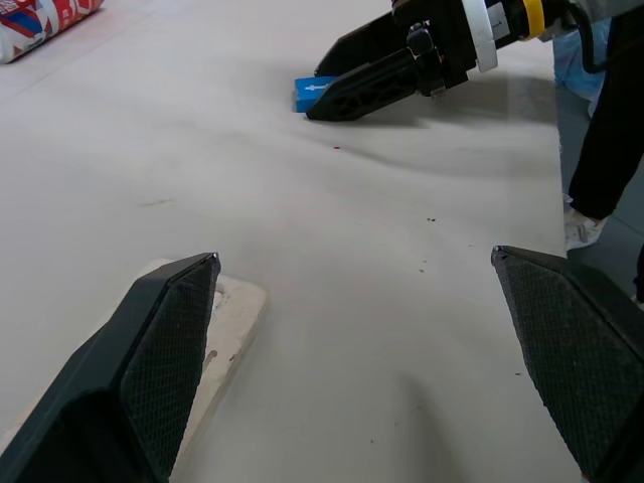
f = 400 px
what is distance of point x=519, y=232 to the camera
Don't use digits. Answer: Nineteen centimetres
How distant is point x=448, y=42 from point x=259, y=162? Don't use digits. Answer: Twelve centimetres
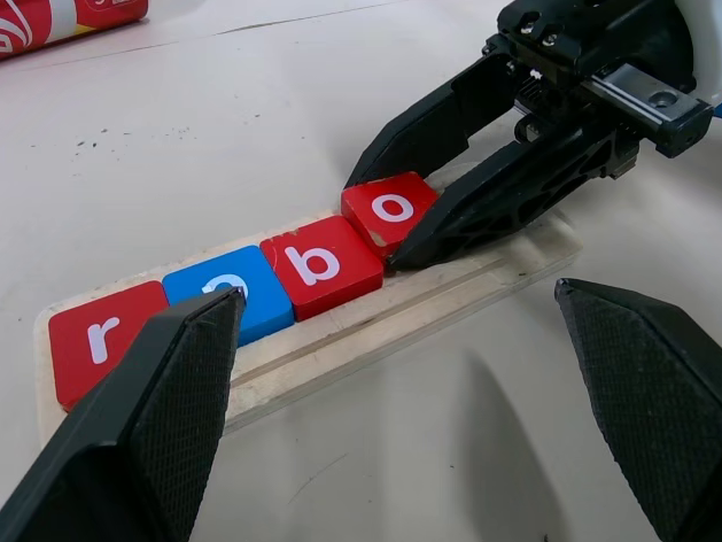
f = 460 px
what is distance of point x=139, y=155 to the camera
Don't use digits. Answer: Twenty centimetres
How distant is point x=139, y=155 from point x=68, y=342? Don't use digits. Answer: Eleven centimetres
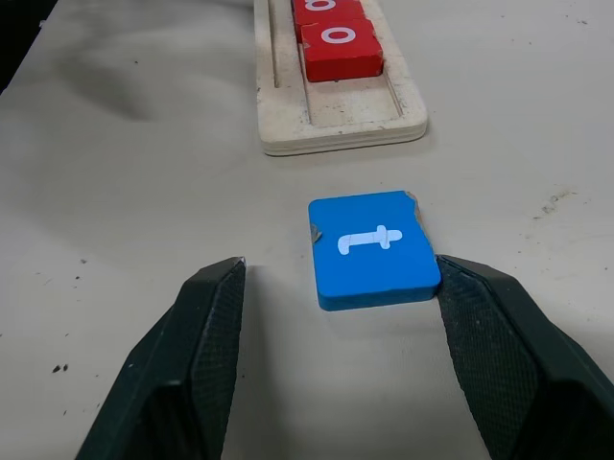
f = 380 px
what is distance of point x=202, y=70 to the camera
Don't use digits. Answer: Sixteen centimetres
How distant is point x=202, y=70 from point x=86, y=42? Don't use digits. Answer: Seven centimetres
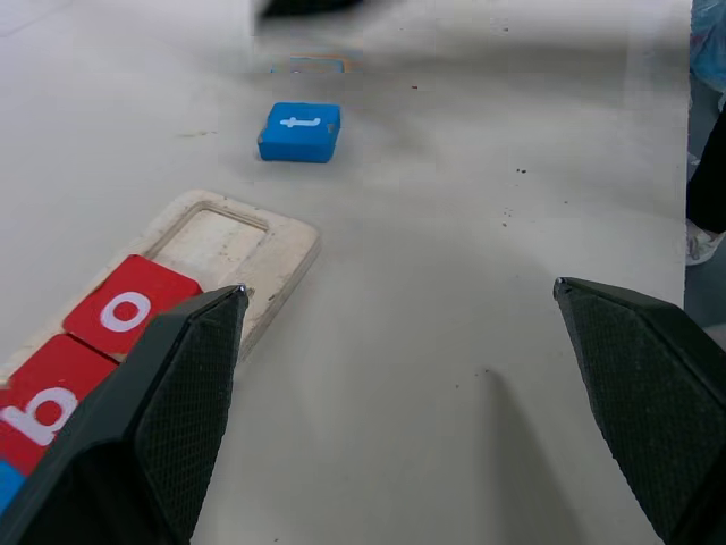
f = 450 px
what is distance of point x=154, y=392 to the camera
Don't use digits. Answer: Six centimetres
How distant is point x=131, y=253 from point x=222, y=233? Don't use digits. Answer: Three centimetres
